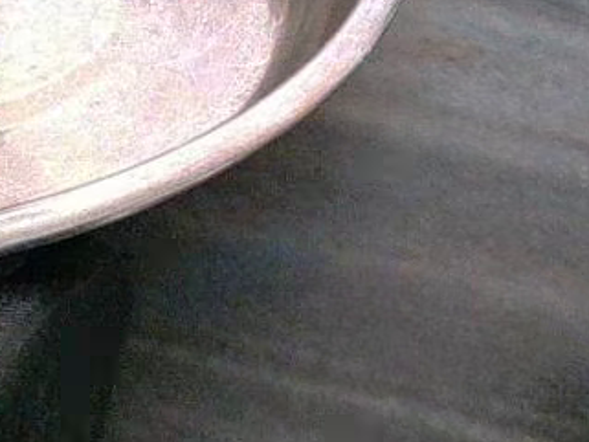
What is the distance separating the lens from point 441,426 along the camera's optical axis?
0.096 metres

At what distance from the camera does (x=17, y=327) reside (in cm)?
7.1

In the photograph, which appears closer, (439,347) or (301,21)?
(439,347)

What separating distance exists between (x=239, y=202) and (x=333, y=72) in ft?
0.108

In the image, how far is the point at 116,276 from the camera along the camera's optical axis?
9.2cm

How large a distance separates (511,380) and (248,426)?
0.119 feet

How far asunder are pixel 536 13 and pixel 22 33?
99 millimetres

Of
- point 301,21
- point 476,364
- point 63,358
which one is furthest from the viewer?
point 301,21

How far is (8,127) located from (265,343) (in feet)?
0.178

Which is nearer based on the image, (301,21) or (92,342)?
(92,342)

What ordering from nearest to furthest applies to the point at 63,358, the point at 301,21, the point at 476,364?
the point at 63,358
the point at 476,364
the point at 301,21

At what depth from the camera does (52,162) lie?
0.371ft

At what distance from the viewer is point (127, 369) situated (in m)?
0.094

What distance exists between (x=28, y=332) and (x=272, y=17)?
79mm

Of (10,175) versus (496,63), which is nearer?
(10,175)

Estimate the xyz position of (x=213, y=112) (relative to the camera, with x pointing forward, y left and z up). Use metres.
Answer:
(0.118, 0.013, 0.017)

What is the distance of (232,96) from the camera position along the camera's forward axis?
0.120m

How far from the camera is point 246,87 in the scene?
12.1 cm

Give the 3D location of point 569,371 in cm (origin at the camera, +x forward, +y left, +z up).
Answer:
(10.2, -3.8, -2.1)

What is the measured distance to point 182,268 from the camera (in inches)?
4.11

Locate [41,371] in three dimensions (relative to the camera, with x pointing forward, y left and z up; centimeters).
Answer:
(7.0, 2.4, -1.4)

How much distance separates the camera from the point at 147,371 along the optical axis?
0.095 metres
